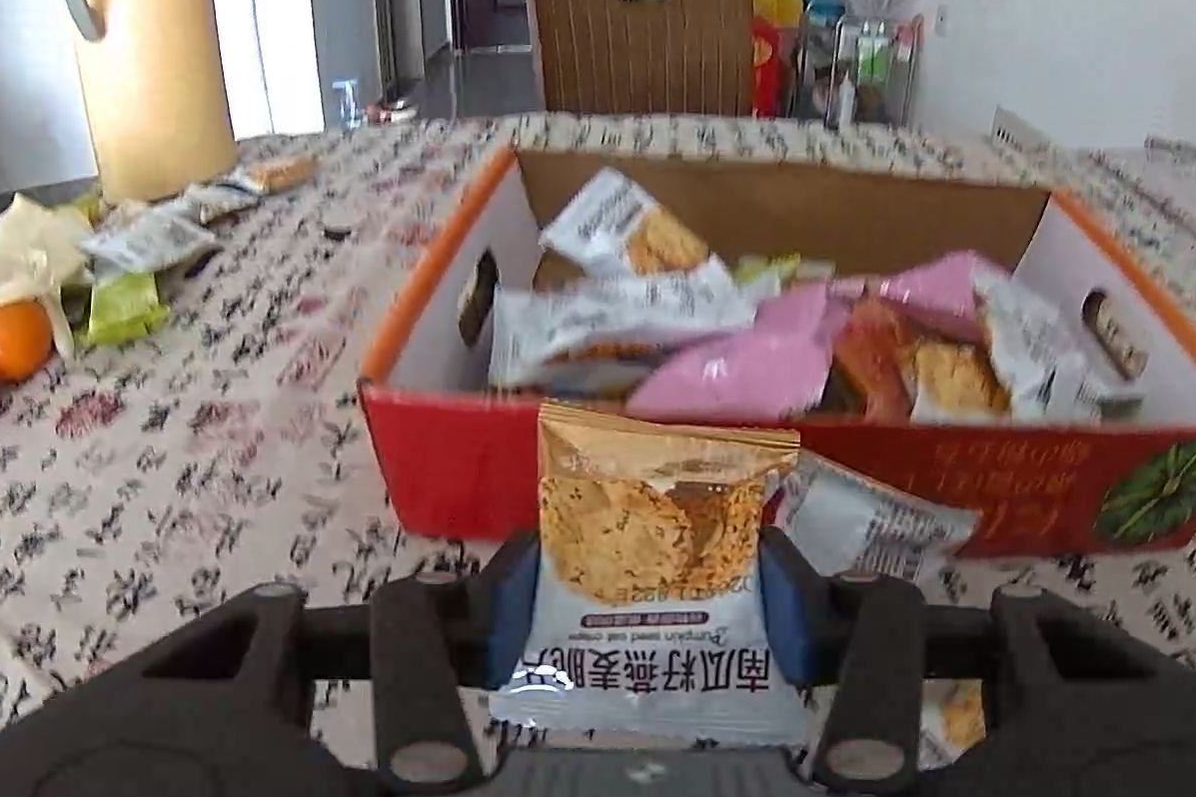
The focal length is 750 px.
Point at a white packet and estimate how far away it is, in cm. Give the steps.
Pixel: (633, 322)
Edge pixels: (492, 346), (755, 311)
Span in the image = sqrt((755 - 492)^2 + (346 - 311)^2) = 265 px
Physical span ≈ 9.7 cm
Depth = focal length * physical span / span in the image = 750 * 9.7 / 265 = 27.5 cm
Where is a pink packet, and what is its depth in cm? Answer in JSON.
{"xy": [933, 295], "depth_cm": 31.5}
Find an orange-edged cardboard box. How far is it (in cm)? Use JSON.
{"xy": [456, 448], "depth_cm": 22.6}
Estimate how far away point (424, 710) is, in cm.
6.7
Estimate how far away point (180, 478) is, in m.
0.27
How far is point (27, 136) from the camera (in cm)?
233.2
